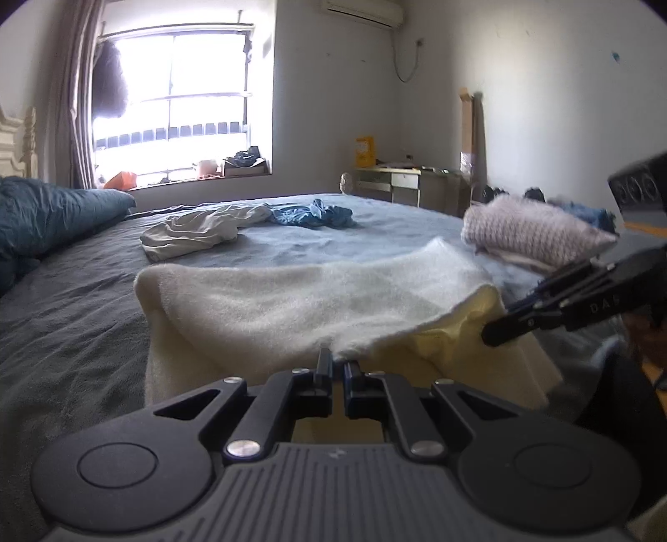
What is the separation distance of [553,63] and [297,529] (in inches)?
89.92

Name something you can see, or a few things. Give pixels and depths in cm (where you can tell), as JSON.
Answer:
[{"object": "grey sheet", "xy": [74, 316], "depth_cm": 36.6}, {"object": "cream garment", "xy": [292, 299]}]

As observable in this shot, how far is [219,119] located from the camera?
2.539m

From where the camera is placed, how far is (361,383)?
0.346 ft

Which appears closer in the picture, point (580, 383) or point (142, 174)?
point (580, 383)

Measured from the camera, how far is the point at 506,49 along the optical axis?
142.8 centimetres

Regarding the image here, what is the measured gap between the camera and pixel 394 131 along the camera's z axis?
256.3 cm

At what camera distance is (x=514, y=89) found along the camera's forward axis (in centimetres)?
152.3

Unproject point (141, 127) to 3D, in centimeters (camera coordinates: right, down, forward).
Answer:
(-183.9, -149.9, 221.1)

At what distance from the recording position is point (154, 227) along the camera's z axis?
30.04 inches

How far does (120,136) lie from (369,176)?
235.5 cm

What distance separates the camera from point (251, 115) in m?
2.569

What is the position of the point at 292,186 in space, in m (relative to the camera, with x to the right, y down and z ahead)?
(-0.347, -0.803, 2.371)

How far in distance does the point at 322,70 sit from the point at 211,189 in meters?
1.353

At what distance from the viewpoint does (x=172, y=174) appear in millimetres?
2515

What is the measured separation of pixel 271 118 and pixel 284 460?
8.255ft

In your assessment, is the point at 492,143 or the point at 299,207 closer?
the point at 299,207

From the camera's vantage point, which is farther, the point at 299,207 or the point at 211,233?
the point at 299,207
